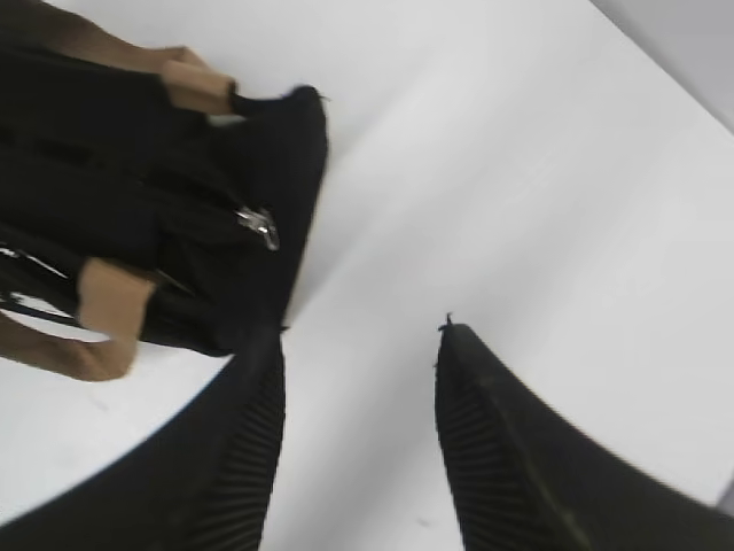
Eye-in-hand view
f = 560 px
Estimate how far the zipper @ x=260, y=225 sits to the left or right of the gripper tips. Round it. 6 cm left
how far forward must the claw go to be level with the zipper @ x=260, y=225
Round it. approximately 21 cm
